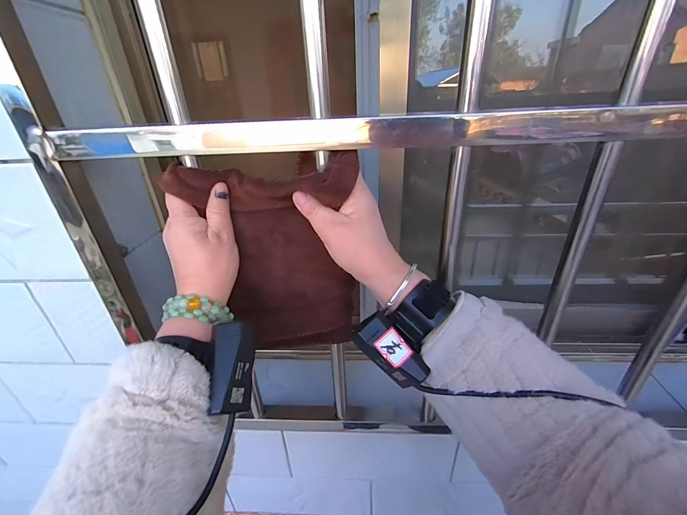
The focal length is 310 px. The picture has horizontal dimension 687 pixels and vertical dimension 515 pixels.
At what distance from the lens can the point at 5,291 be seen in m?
0.37

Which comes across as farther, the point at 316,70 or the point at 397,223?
the point at 397,223

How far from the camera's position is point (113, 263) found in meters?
0.35

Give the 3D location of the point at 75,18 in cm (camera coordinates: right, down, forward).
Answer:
(-29.4, -26.2, 34.1)

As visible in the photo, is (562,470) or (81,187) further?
(81,187)

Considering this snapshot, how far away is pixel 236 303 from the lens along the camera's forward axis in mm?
344

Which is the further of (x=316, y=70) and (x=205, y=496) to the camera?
(x=316, y=70)

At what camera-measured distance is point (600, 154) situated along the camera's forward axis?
10.62 inches

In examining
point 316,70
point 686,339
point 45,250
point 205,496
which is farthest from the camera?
point 686,339

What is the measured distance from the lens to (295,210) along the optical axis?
29.3 centimetres

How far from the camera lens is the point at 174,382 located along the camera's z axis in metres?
0.22

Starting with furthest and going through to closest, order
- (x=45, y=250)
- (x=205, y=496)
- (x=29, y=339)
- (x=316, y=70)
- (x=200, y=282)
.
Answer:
(x=29, y=339), (x=45, y=250), (x=200, y=282), (x=316, y=70), (x=205, y=496)

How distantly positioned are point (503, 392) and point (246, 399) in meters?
0.20

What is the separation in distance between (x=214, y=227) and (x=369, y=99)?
266 mm

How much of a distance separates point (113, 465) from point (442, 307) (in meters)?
0.26

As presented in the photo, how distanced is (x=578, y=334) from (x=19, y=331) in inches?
33.72

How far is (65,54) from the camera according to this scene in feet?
1.09

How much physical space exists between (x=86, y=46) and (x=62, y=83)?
6.4 centimetres

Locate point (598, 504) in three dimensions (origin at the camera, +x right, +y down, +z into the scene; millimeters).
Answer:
(161, 157, 197)

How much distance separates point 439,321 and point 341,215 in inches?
4.98

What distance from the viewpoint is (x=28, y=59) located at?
264mm

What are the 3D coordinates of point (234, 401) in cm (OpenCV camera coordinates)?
(-8.3, 11.0, 23.8)

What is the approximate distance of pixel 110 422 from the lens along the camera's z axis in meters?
0.21
